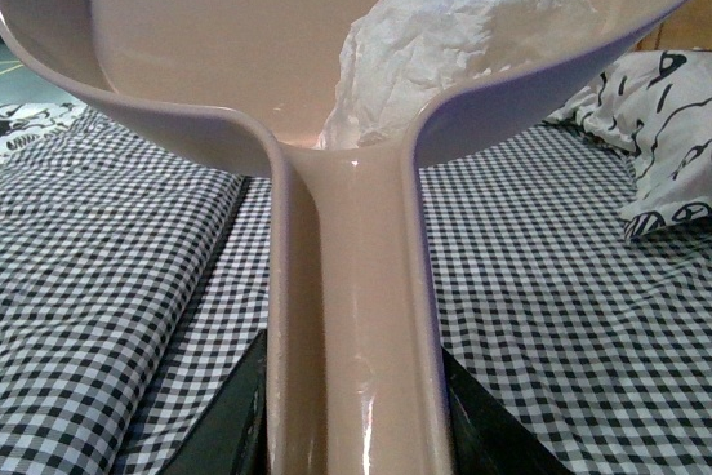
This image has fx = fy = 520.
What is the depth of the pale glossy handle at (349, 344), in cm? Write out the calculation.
Real size ≈ 2.7 cm
Edges: (270, 350), (437, 338)
Apparent size = √((437 − 270)² + (350 − 338)²) = 167 px
Depth = focal length × real size ÷ apparent size = 520 × 2.7 ÷ 167 = 8.4 cm
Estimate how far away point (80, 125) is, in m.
1.142
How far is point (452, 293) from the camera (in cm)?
67.5
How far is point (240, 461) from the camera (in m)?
0.067
